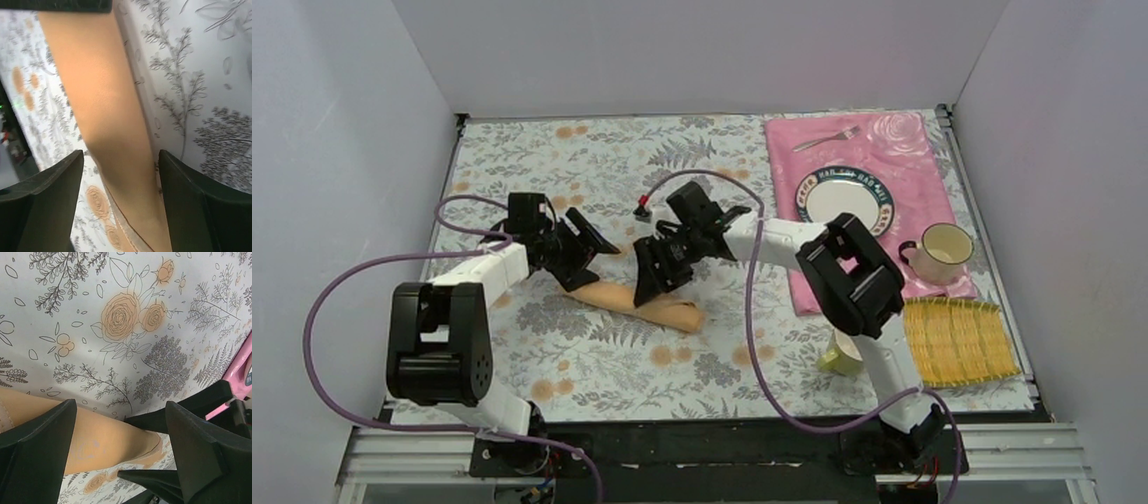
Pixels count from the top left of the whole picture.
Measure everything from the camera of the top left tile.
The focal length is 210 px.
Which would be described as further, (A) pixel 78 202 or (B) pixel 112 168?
(A) pixel 78 202

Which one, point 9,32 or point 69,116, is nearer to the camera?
point 69,116

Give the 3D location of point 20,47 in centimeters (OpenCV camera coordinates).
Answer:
(-14.4, -10.6, 27.7)

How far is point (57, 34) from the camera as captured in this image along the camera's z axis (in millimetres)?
142

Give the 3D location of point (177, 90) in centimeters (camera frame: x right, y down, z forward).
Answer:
(3.4, -2.3, 13.5)

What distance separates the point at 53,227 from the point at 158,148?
0.093 meters

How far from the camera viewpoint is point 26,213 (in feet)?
0.207

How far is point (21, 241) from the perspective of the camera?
2.49 inches

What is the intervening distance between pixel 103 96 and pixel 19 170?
1.092ft

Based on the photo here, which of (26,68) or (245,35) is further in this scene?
(26,68)

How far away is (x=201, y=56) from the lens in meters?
0.120

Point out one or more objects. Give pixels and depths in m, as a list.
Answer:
- napkin [106, 105]: 0.140 m

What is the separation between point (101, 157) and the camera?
148 millimetres

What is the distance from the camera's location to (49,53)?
0.756 feet

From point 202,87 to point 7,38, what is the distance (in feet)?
0.977

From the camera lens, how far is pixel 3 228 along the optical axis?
0.178 feet

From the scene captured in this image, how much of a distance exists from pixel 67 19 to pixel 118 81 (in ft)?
0.173

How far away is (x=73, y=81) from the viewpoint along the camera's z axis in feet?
0.479
